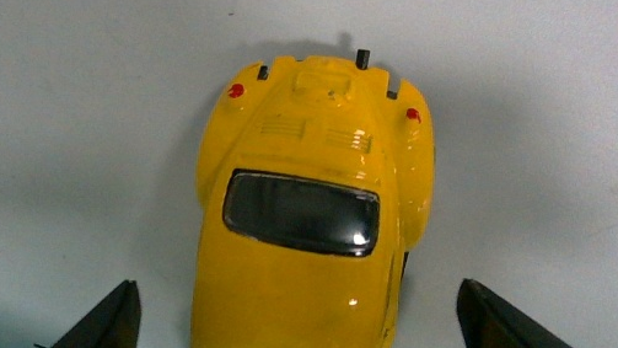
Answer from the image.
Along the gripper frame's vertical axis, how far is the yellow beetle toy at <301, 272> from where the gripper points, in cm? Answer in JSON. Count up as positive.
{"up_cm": 1.7}
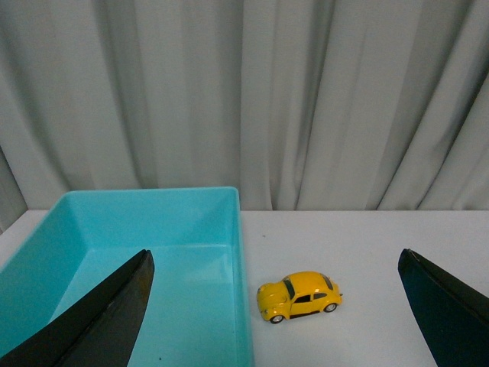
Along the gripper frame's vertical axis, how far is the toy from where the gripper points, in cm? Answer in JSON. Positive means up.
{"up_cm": -22.1}
